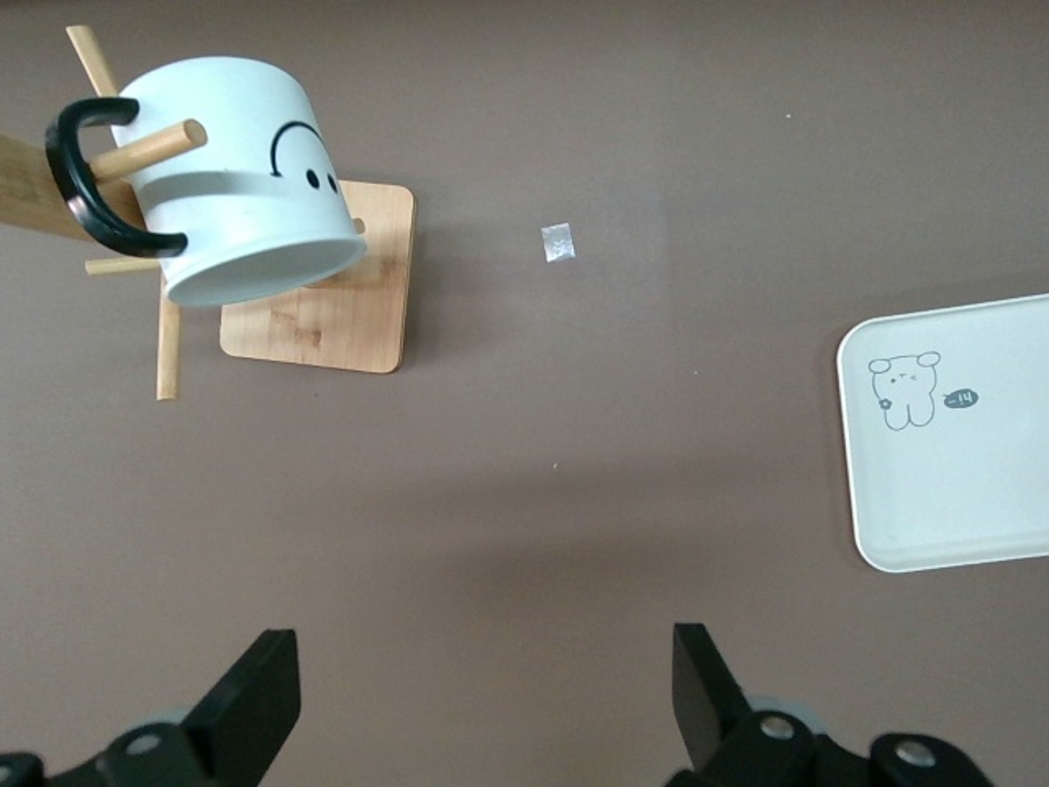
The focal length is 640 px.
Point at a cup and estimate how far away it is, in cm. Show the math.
Pixel: (246, 213)
Edges: (88, 233), (322, 141)
Span in the image = sqrt((322 - 88)^2 + (233 - 141)^2) = 251 px
True span: about 10.2 cm
Depth = focal length * true span / span in the image = 640 * 10.2 / 251 = 26.0 cm
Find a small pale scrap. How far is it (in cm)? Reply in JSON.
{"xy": [559, 246], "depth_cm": 53.9}
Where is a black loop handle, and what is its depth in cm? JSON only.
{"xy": [74, 179], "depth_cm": 22.4}
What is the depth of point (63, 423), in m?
0.575
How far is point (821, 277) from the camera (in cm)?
53.0
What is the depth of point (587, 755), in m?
0.574
